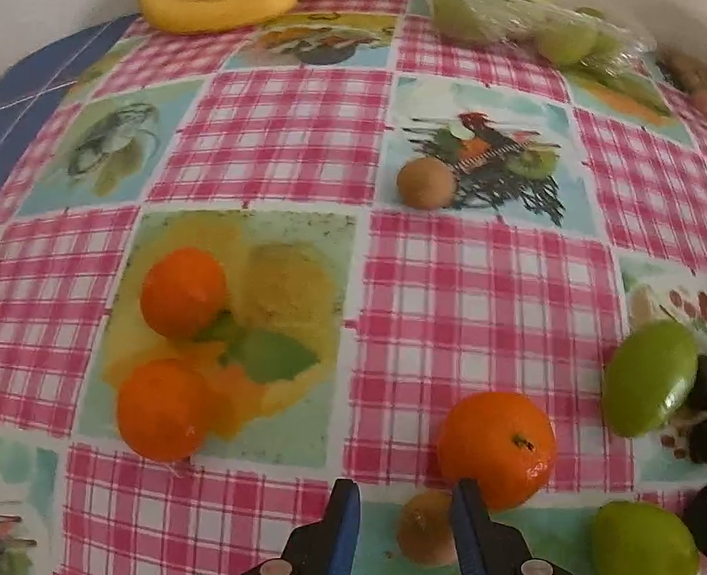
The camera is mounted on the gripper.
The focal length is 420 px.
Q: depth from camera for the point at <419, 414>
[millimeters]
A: 148 mm.
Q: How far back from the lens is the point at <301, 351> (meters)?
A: 0.162 m.
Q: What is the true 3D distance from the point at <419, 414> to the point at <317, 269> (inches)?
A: 2.9 in.
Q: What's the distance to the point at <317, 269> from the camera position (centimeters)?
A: 18.0 cm.
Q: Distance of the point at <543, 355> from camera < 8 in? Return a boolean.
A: True
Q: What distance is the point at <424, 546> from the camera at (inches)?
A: 4.6 in.
